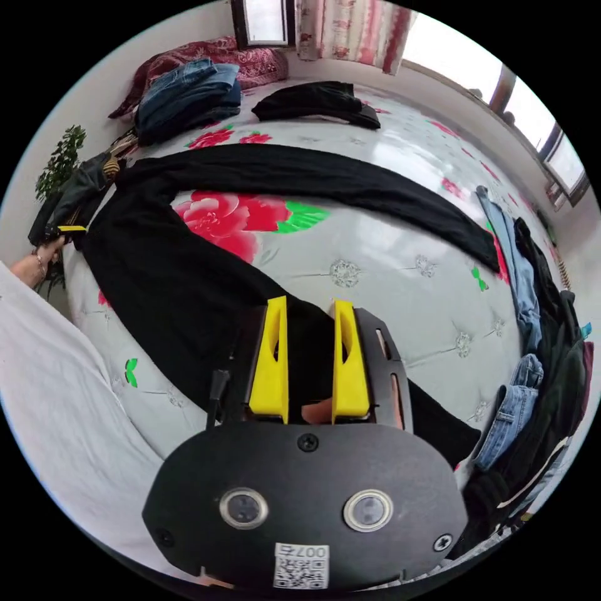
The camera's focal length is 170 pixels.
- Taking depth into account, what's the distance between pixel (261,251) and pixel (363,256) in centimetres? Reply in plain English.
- My estimate is 10.9cm.
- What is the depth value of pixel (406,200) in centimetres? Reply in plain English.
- I'd estimate 20.7cm.
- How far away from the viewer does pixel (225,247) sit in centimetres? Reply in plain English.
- Pixel (225,247) sits about 18.0cm away.
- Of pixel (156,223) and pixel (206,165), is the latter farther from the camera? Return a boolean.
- true
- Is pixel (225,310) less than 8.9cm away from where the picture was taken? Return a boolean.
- false
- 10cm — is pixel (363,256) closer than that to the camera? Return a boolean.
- false
